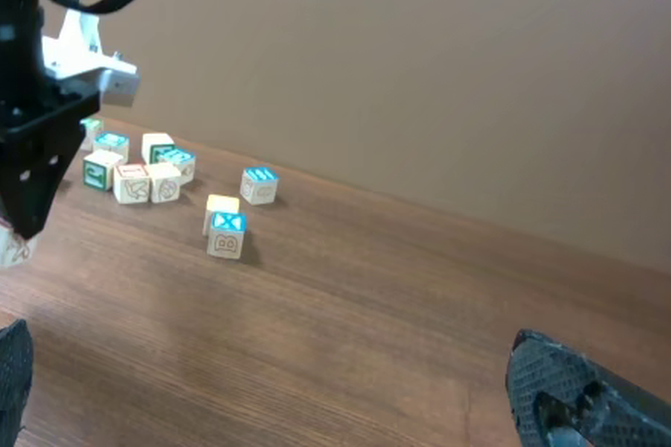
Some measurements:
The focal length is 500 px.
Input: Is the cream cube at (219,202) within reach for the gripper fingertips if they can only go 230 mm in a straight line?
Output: No
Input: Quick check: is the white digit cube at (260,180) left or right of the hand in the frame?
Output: Left
